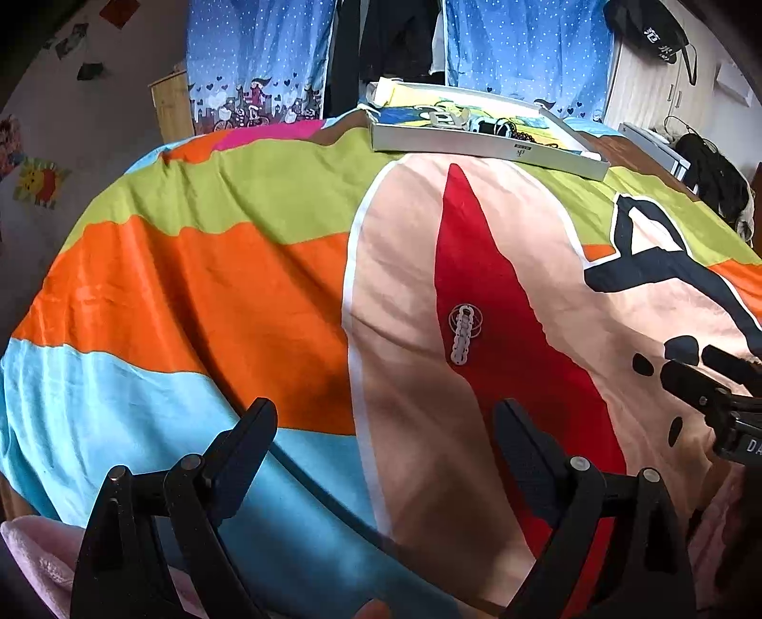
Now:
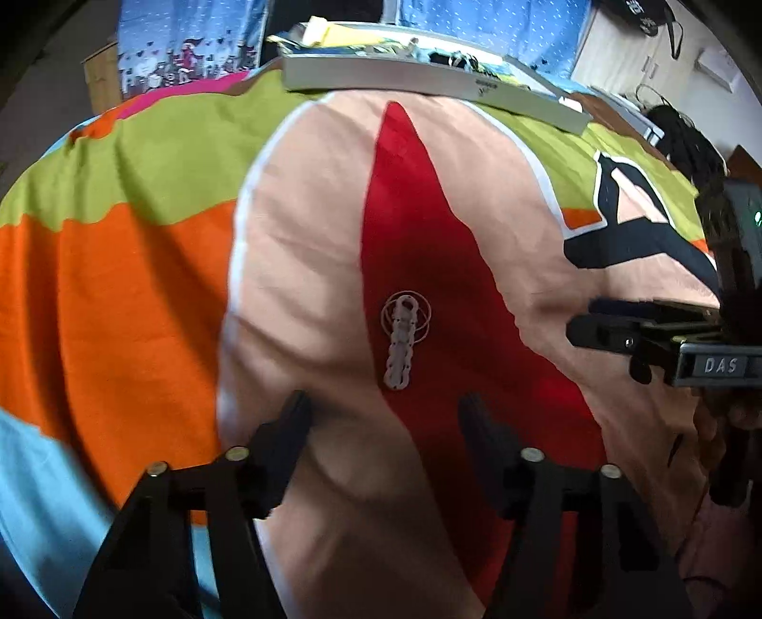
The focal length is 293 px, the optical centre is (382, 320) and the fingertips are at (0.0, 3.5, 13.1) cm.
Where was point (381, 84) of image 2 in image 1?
[444, 149]
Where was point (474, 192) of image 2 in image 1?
[514, 234]
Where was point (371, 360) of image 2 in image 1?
[442, 345]
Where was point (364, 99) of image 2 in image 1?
[432, 161]
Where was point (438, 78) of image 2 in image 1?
[487, 144]
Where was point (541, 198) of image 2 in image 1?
[565, 238]
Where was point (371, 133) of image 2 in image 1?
[439, 189]
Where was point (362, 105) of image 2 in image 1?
[431, 166]
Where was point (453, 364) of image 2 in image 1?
[497, 352]
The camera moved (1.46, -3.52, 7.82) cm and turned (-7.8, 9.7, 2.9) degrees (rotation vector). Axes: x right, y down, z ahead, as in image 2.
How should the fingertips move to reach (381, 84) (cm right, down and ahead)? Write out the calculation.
Match in image 1: (444, 149)
Lens distortion: too large to triangulate
Depth ≈ 19.7 cm
Right of the camera ≈ -0.1 cm
Down from the camera ≈ -20.9 cm
Offset = (right, down, depth) − fingertips = (-0.1, -20.9, 19.7) − (0.0, 3.5, 13.1) = (-0.1, -24.4, 6.6) cm
Between the fingers? no
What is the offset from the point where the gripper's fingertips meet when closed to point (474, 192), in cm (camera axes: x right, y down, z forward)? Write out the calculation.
Match in image 1: (514, 234)
Lens distortion: too large to triangulate
Depth ≈ 21.8 cm
Right of the camera ≈ 7.7 cm
Down from the camera ≈ -10.7 cm
Offset = (right, down, depth) − fingertips = (7.7, -10.7, 21.8) − (0.0, 3.5, 13.1) = (7.7, -14.2, 8.7) cm
Between the fingers? no
